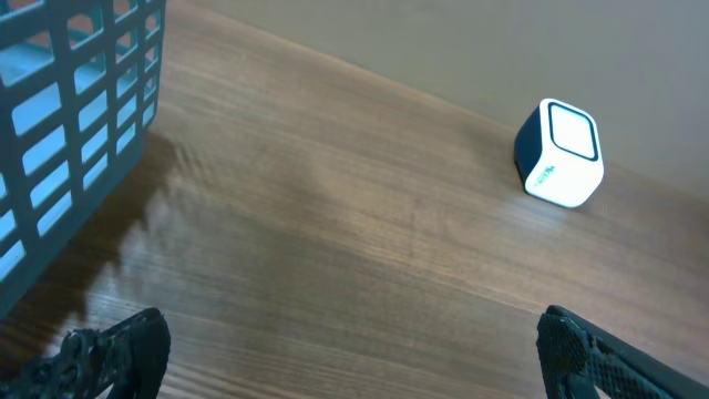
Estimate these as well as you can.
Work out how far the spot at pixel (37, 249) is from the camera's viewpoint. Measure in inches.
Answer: 7.4 in.
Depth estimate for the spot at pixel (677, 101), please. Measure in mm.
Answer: 553 mm.
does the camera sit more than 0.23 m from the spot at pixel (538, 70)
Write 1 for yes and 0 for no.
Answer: 1
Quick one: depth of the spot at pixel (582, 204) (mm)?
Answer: 494 mm.
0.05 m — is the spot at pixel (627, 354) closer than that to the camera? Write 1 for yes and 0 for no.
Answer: 0
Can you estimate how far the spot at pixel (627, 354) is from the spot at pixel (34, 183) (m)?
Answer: 0.222 m.
